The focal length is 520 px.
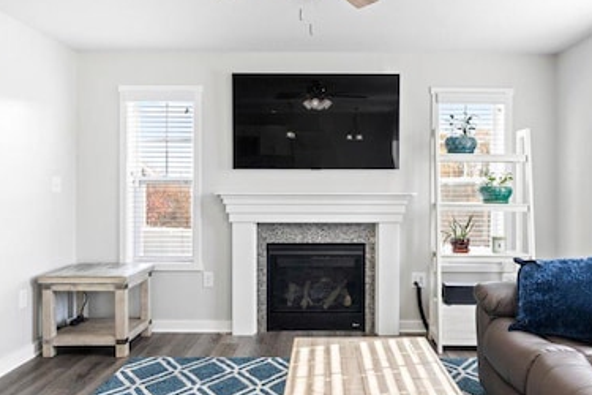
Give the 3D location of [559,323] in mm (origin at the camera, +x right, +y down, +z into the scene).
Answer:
(1357, 644, 2626)

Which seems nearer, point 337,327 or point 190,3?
point 190,3

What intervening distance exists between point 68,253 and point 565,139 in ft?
14.4

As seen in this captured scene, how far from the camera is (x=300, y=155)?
4.51 metres

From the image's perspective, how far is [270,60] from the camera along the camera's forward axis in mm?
4543

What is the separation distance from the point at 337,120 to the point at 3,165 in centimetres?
257

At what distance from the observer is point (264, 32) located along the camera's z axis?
395cm

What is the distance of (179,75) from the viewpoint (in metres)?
4.59

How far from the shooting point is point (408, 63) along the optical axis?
452 cm

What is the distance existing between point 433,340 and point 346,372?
6.72 ft

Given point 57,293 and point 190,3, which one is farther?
point 57,293

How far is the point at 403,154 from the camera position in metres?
4.53

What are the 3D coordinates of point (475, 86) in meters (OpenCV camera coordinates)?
(1.59, -0.98, 4.50)

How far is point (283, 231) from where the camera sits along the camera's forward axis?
4566 mm

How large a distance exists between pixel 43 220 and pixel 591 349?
384 cm

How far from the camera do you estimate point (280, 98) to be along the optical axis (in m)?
4.50

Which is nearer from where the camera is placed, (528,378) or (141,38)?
(528,378)

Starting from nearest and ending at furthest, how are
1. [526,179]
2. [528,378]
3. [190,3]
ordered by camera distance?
[528,378], [190,3], [526,179]

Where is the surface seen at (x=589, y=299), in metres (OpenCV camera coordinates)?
(1.51, 0.52, 2.61)

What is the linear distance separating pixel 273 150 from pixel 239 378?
193 centimetres

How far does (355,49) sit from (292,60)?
562 mm

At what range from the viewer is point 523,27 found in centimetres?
373

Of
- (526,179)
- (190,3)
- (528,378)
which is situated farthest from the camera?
(526,179)
